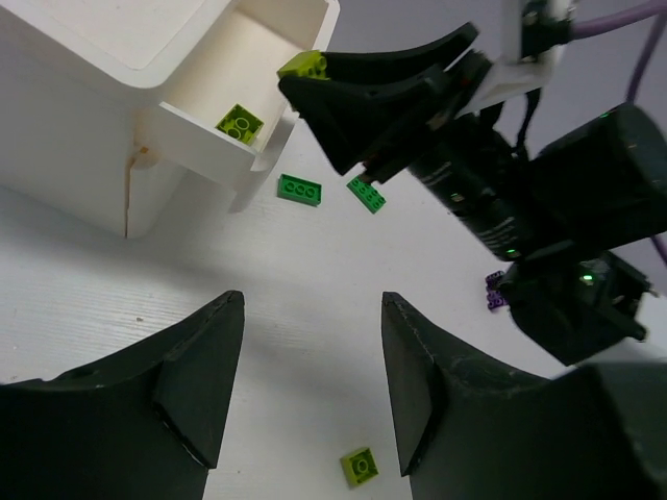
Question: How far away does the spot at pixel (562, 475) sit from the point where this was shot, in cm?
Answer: Approximately 4.0 cm.

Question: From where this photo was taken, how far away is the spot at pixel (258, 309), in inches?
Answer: Approximately 20.3 in.

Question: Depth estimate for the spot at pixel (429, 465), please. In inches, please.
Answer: Approximately 3.1 in.

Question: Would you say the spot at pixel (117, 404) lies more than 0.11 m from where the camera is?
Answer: No.

